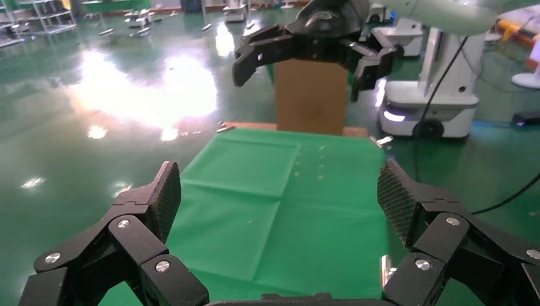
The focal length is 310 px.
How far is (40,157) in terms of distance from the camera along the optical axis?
6.627ft

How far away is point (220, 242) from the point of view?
2.220 ft

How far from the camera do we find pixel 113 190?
1.750m

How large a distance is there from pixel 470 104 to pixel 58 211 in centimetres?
241.3

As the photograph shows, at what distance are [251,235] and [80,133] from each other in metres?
2.142

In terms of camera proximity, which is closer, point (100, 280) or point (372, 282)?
point (100, 280)

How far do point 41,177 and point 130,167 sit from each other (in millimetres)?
537

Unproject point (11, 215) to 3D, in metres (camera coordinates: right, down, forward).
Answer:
(-1.376, 0.334, 1.583)

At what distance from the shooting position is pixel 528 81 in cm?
267.8

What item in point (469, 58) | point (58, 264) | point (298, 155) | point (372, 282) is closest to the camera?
point (58, 264)

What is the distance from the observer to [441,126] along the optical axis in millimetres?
1967

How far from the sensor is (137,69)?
3.395m

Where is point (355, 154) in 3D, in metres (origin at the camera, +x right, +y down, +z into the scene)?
(0.261, 0.004, 0.968)

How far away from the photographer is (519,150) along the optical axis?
6.273 feet

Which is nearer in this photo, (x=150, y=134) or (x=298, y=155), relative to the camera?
(x=298, y=155)

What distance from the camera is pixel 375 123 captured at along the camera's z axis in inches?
89.35

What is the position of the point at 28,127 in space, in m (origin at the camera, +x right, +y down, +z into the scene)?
(-1.917, -0.204, 2.371)

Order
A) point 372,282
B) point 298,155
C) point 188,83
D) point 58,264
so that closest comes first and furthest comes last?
point 58,264 < point 372,282 < point 298,155 < point 188,83

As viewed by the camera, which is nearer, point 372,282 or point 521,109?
point 372,282

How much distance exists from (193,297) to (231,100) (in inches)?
106.21

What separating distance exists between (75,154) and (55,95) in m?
1.215

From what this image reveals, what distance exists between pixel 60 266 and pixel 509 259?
0.440 feet

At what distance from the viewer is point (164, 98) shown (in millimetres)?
2763
